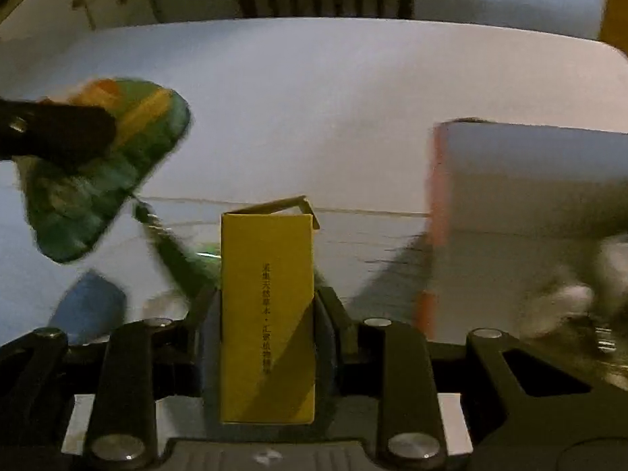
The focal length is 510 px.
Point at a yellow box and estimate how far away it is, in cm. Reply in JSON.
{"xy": [269, 345], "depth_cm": 12.3}
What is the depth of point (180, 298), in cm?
37.1
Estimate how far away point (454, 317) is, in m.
0.32
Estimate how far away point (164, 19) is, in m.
1.42
